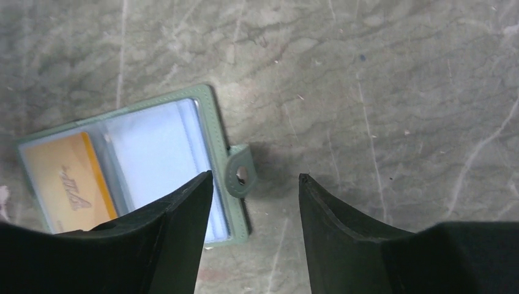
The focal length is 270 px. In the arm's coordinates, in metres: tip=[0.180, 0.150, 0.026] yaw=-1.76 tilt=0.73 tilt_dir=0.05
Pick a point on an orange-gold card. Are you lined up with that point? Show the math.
Orange-gold card: pixel (62, 163)
Going straight down, the gripper lands at: (254, 179)
Error right in the image ≈ -0.138 m
Error up in the image ≈ 0.001 m
Image right, in the arm's axes = (cos(yaw), sin(yaw)) = (cos(-1.76), sin(-1.76)) = (-0.188, -0.982)
Image up, in the arm's axes = (-sin(yaw), cos(yaw)) = (0.982, -0.188)
Move = error right × image right + error up × image up = -0.138 × (-0.188, -0.982) + 0.001 × (0.982, -0.188) = (0.027, 0.135) m
Goal = tip + move = (0.180, 0.150) + (0.027, 0.135) = (0.207, 0.285) m
Distance to move = √(0.027² + 0.135²) = 0.138 m
Lined up (within 0.02 m)? 0.138 ≥ 0.02, so no
